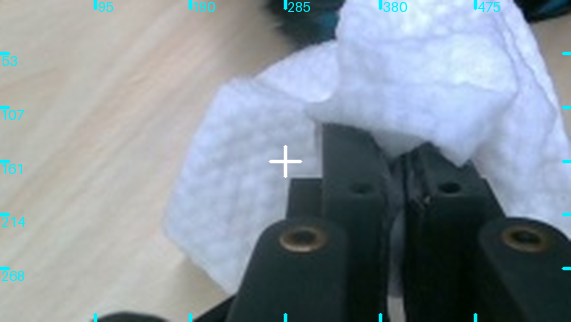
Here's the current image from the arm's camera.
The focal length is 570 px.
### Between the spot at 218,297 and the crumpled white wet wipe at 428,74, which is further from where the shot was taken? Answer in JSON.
{"estimate": "spot at 218,297"}

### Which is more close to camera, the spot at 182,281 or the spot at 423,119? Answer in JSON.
{"estimate": "spot at 423,119"}

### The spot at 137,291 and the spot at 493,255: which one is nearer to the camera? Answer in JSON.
{"estimate": "spot at 493,255"}

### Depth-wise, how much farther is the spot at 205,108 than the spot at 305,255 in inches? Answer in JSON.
{"estimate_in": 3.6}

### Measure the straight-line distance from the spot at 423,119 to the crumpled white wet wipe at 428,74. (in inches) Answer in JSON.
{"estimate_in": 0.3}

